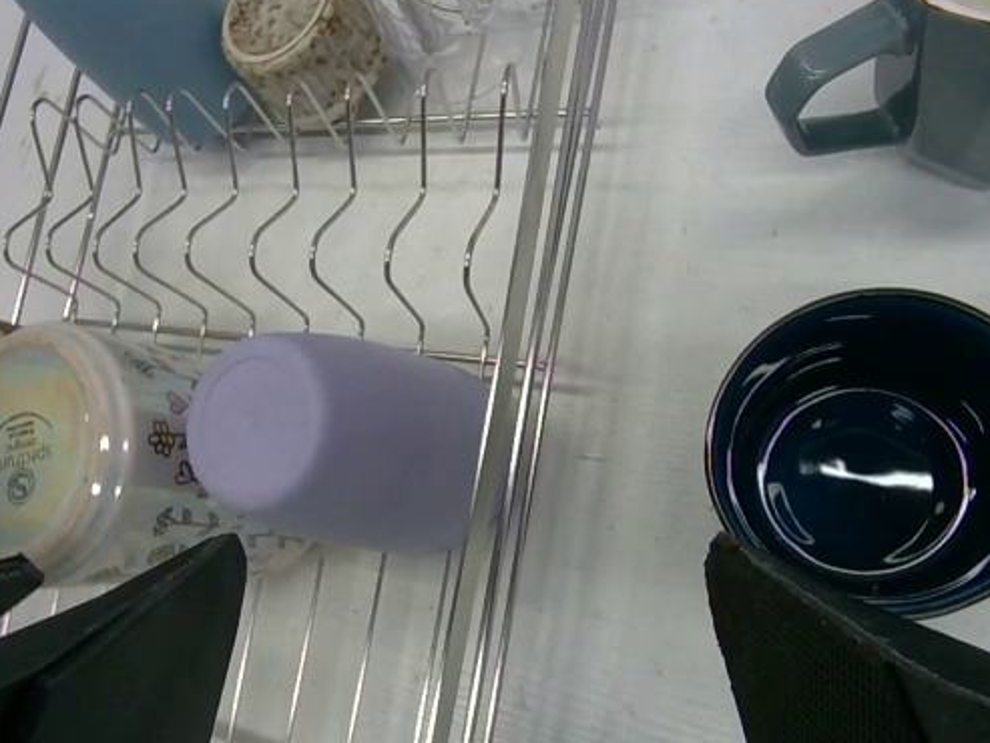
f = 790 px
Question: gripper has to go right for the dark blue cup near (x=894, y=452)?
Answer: Yes.

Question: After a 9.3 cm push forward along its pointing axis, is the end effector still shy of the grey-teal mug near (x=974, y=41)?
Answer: Yes.

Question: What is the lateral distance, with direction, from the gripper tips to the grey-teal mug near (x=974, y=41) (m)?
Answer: I'd say 0.13 m to the right.

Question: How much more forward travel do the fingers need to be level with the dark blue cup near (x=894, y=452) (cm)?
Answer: About 9 cm.

